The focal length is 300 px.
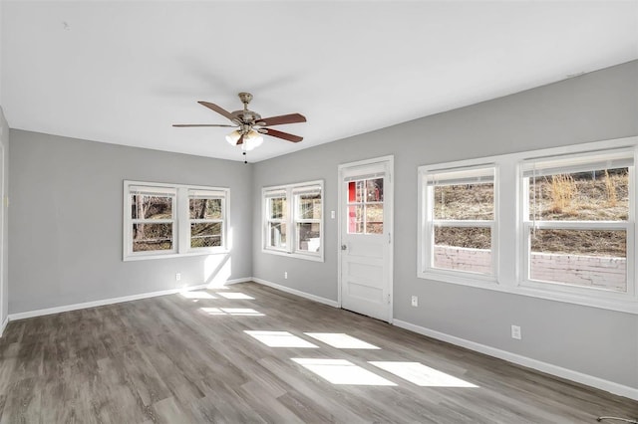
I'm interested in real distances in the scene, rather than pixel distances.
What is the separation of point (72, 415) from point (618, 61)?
4.97 metres

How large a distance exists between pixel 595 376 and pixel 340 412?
217 centimetres

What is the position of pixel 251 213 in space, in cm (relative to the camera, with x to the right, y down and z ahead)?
(-150, 3, 659)

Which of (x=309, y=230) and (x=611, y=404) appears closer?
(x=611, y=404)

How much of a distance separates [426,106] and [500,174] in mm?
1077

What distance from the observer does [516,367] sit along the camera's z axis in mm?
2789

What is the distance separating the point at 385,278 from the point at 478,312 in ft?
3.96

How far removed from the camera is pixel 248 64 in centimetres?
238

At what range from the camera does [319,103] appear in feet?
10.5

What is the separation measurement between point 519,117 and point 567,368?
7.65 ft

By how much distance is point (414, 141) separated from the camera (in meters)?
3.75

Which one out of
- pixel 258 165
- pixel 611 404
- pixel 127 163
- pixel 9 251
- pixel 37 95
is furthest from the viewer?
pixel 258 165

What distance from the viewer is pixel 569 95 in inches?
103

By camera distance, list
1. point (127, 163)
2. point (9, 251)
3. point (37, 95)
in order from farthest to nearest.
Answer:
1. point (127, 163)
2. point (9, 251)
3. point (37, 95)

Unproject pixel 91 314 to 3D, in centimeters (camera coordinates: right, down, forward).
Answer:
(-334, 150, 435)

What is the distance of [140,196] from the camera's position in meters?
5.19

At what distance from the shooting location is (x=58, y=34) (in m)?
1.98

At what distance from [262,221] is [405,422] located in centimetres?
477

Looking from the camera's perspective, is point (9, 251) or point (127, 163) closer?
point (9, 251)

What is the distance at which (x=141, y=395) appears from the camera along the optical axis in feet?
7.85

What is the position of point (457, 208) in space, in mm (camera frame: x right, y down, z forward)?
(1598, -40, 3426)

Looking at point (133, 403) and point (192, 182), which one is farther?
point (192, 182)

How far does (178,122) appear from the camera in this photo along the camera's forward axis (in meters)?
3.84
